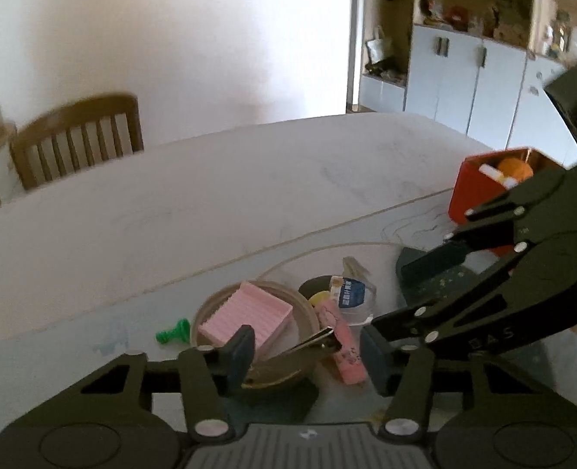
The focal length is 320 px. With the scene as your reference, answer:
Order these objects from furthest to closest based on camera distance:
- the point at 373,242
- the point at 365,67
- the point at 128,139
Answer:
the point at 365,67 > the point at 128,139 > the point at 373,242

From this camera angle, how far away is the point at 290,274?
25.1 centimetres

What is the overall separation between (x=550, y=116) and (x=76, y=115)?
7.442ft

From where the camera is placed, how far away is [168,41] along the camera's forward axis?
872 millimetres

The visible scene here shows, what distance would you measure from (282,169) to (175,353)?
25.8 cm

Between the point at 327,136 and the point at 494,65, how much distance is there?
6.286 feet

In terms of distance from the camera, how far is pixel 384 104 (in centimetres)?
268.3

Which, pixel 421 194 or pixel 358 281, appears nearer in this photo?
pixel 358 281

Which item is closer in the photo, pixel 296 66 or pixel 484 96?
pixel 296 66

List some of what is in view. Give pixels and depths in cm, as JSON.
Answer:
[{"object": "metal clip", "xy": [310, 343], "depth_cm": 15.8}, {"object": "red box", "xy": [475, 182], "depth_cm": 26.8}, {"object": "pink bar", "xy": [348, 351], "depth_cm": 17.4}, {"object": "green peg", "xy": [175, 333], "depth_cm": 20.1}, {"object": "blue label", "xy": [351, 297], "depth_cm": 20.9}, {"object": "brown tape roll", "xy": [302, 312], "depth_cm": 18.9}]

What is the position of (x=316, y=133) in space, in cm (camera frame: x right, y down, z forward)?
(4.2, -15.6, 48.6)

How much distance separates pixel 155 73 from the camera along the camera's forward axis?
91.4 cm

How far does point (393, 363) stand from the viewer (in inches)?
3.86

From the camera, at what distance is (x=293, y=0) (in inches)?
37.69

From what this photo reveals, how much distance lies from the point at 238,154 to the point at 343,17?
1.034m

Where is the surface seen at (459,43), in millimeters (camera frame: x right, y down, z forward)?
(1155, -1354, 1739)

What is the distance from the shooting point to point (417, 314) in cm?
16.0

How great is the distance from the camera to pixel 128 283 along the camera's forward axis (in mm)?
244
